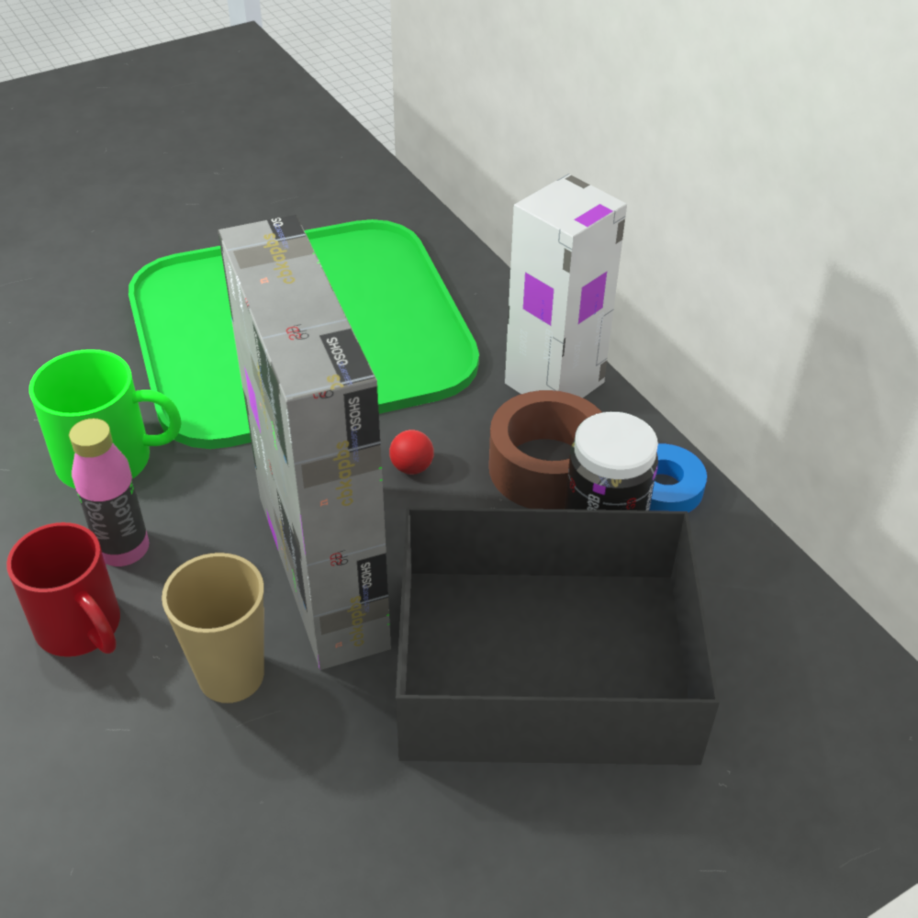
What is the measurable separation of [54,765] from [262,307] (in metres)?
0.372

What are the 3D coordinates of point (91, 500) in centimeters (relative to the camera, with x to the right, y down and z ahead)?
(-29.1, 3.3, 94.6)

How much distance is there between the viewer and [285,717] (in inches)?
35.53

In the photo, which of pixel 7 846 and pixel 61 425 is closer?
pixel 7 846

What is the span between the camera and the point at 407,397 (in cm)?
113.5

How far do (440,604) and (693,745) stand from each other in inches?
9.23

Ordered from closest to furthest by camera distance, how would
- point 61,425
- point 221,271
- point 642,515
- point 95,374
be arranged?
1. point 642,515
2. point 61,425
3. point 95,374
4. point 221,271

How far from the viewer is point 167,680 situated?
92.4 cm

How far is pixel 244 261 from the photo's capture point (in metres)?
0.829

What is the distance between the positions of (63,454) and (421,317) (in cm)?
39.1

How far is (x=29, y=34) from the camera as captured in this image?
123.55 inches

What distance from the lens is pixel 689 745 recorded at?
33.81 inches

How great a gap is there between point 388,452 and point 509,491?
124 millimetres

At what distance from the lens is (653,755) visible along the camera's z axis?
0.869m

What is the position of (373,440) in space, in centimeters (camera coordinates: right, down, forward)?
(-5.6, -1.2, 77.9)

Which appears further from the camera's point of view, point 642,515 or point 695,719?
point 642,515

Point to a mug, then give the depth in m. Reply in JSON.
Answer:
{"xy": [72, 603], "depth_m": 0.898}

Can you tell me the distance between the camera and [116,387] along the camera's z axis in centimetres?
108.1
